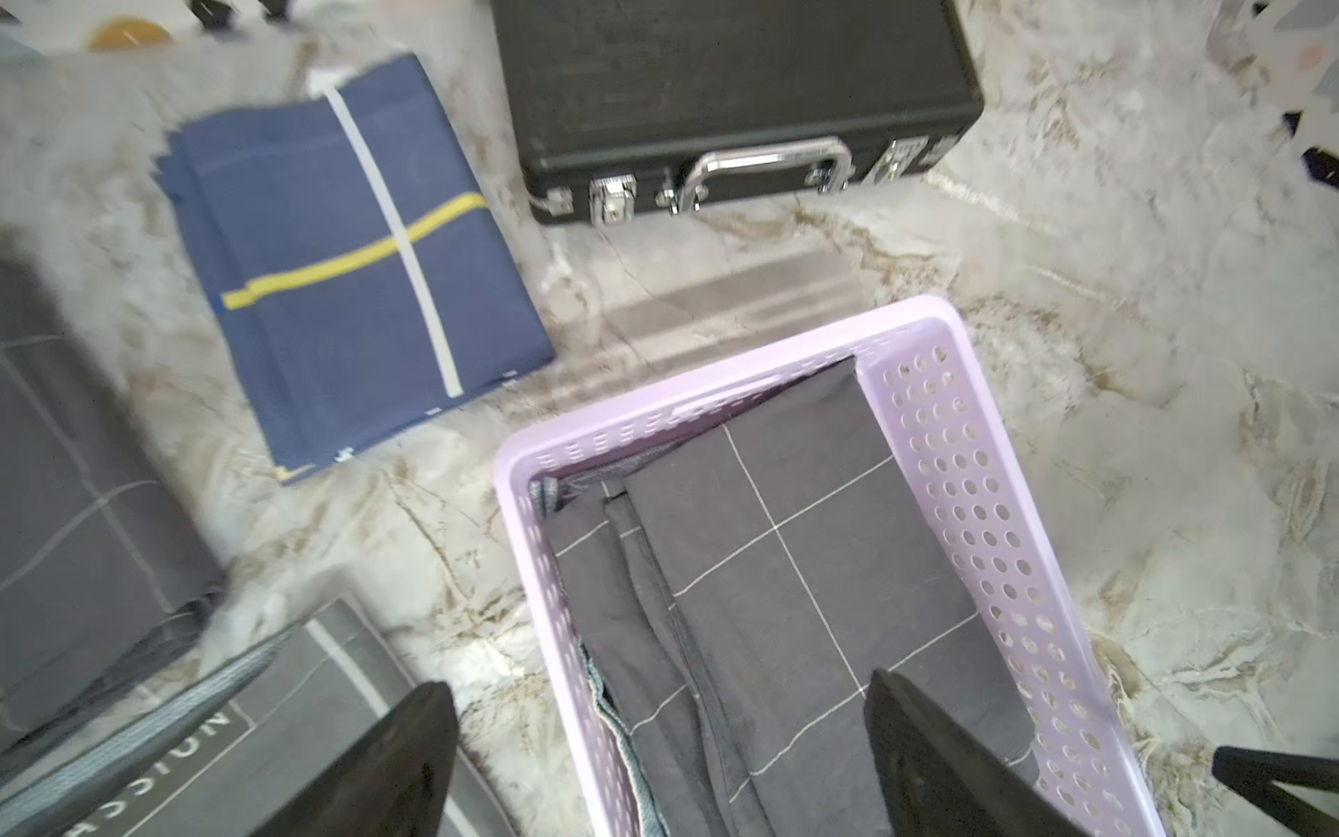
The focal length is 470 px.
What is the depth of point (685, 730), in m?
0.244
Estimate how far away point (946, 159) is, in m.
0.359
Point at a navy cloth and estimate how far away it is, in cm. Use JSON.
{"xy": [262, 178], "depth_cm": 28.4}
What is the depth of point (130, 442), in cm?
26.4
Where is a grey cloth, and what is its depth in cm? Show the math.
Position in the image: (778, 556)
Endpoints: (628, 719), (948, 565)
Apparent size = √((948 - 628)² + (719 - 565)²) = 355 px
Physical size ≈ 19.5 cm
Depth = focal length × physical size / apparent size = 470 × 19.5 / 355 = 25.8 cm
